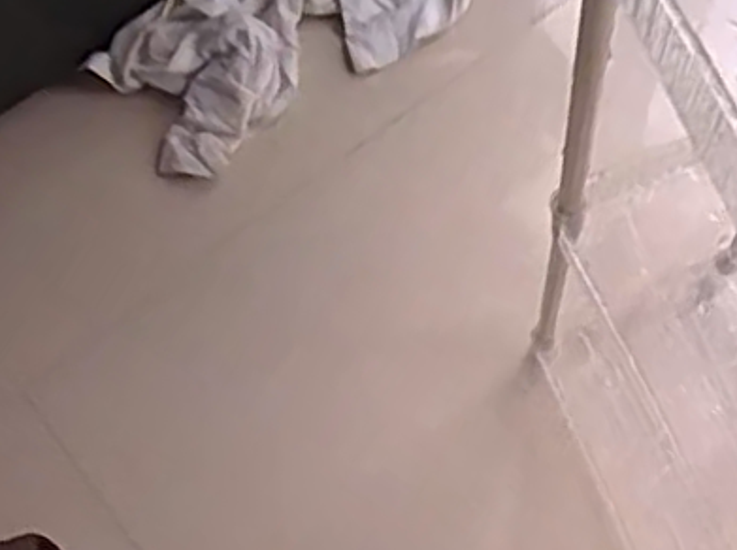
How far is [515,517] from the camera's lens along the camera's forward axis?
0.771 m

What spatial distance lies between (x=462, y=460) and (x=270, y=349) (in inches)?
6.83

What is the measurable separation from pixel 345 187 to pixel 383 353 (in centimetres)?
13.3

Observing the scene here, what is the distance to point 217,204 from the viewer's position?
2.842 ft

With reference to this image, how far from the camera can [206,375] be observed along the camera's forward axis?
0.847 meters

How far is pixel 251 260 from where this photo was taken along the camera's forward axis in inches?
33.75

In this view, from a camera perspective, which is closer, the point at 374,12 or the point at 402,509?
the point at 402,509

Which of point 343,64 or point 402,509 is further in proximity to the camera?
point 343,64

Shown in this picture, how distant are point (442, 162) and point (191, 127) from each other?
194mm

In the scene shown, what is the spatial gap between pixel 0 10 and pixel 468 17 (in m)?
0.343

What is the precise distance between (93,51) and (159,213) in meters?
0.134

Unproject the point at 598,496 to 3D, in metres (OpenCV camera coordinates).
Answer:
(0.166, 0.160, 0.754)

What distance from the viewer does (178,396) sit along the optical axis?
2.773 feet

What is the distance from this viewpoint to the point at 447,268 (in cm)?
83.2

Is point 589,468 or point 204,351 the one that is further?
point 204,351

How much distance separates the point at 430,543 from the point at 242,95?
36.9 cm

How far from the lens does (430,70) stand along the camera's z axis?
882mm

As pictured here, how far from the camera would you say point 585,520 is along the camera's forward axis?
2.479 feet

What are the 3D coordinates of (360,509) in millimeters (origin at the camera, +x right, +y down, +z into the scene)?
(-6, 177, 806)

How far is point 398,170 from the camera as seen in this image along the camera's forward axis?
85.7cm

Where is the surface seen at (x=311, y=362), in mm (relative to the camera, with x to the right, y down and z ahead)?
(-42, 69, 843)
